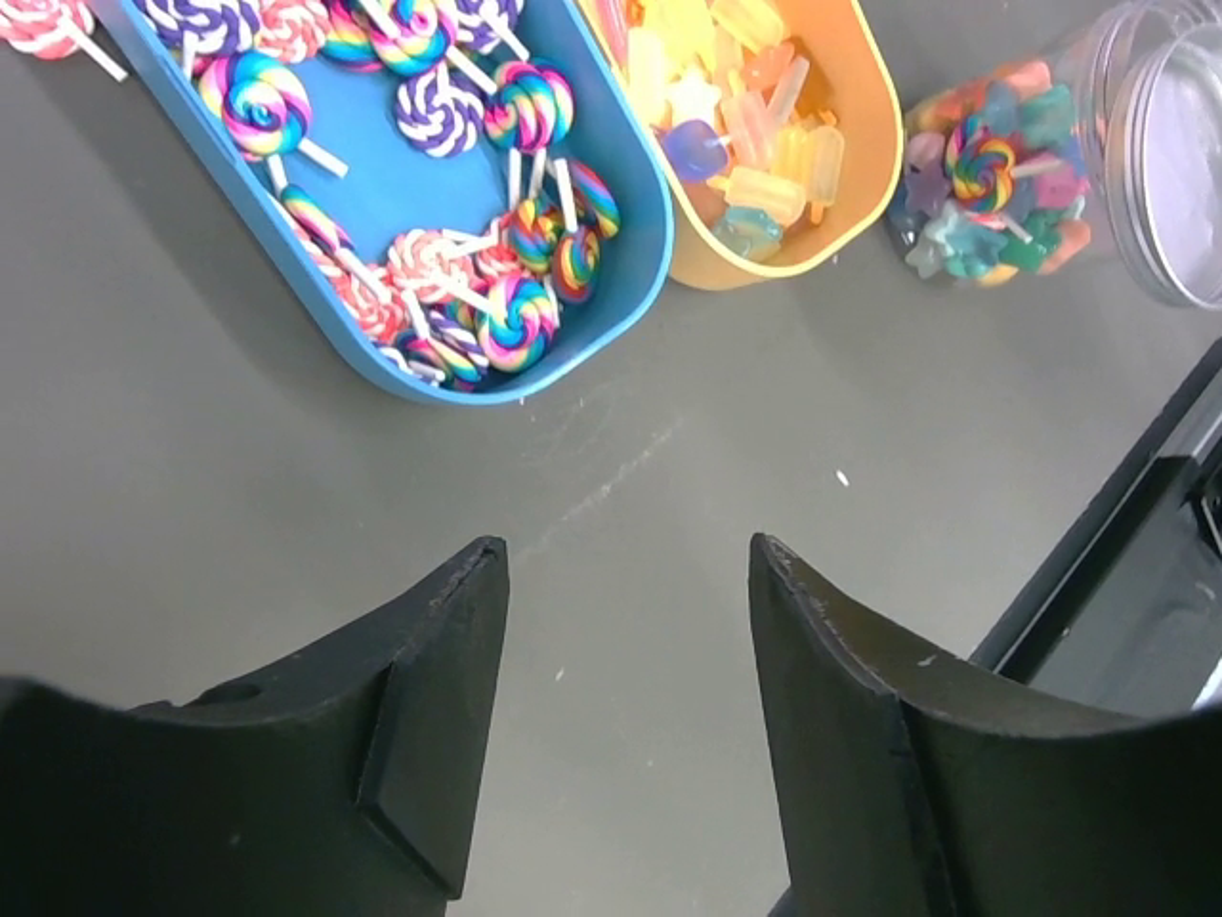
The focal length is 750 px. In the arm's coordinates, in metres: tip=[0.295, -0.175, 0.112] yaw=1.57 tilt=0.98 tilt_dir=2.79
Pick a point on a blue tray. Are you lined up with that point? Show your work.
Blue tray: at (396, 190)
Where the gripper would land if lowered vertically: (484, 525)
Gap right in the picture ≈ -0.031 m
Gap up in the picture ≈ 0.100 m
Picture right, in the arm's axes = (cos(yaw), sin(yaw)) = (cos(1.57), sin(1.57)) = (0.001, 1.000)
Picture up, in the arm's axes = (-sin(yaw), cos(yaw)) = (-1.000, 0.001)
Move = gap right * picture right + gap up * picture up = -0.031 * (0.001, 1.000) + 0.100 * (-1.000, 0.001) = (-0.100, -0.031) m
New position = tip + move = (0.295, -0.175) + (-0.100, -0.031) = (0.195, -0.206) m
Distance to move = sqrt((-0.100)^2 + (-0.031)^2) = 0.105 m
Lined up (within 0.02 m)? 0.105 >= 0.02, so no
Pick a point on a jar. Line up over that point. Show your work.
Jar: at (1075, 153)
Where the gripper would land if lowered vertically: (484, 525)
Gap right in the picture ≈ 0.187 m
Gap up in the picture ≈ 0.128 m
Picture right, in the arm's axes = (cos(yaw), sin(yaw)) = (cos(1.57), sin(1.57)) = (0.001, 1.000)
Picture up, in the arm's axes = (-sin(yaw), cos(yaw)) = (-1.000, 0.001)
Move = gap right * picture right + gap up * picture up = 0.187 * (0.001, 1.000) + 0.128 * (-1.000, 0.001) = (-0.128, 0.187) m
New position = tip + move = (0.295, -0.175) + (-0.128, 0.187) = (0.167, 0.012) m
Distance to move = sqrt((-0.128)^2 + 0.187^2) = 0.227 m
Lined up already (within 0.02 m)? 0.227 >= 0.02, so no
